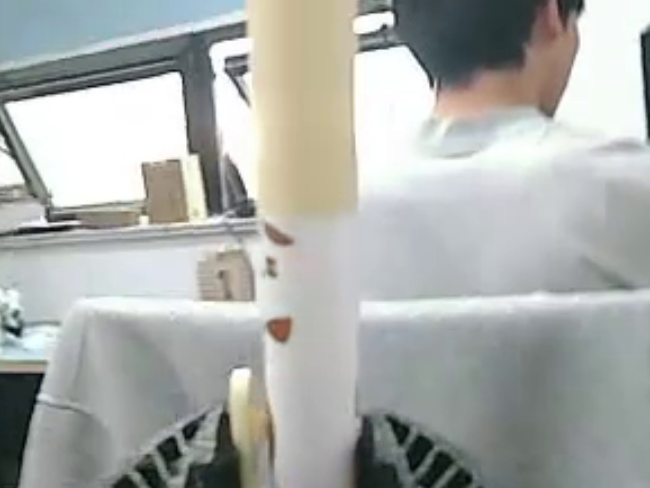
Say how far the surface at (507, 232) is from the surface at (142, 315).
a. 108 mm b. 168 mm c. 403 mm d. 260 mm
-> d
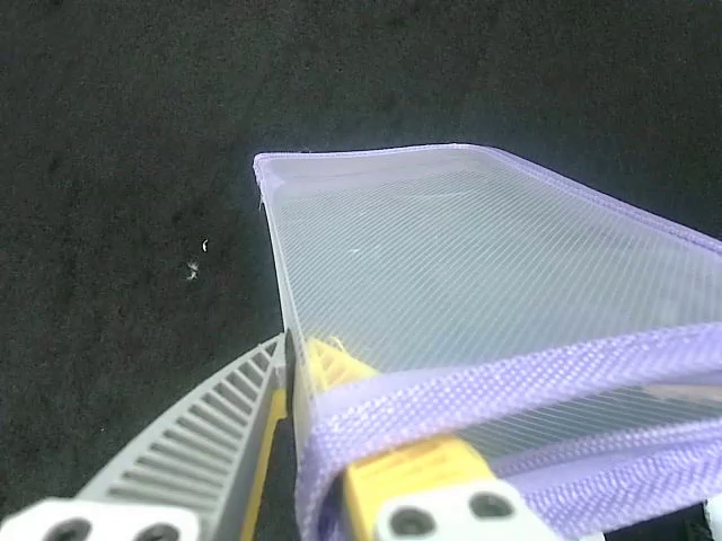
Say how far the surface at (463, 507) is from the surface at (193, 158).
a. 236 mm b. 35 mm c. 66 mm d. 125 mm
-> a
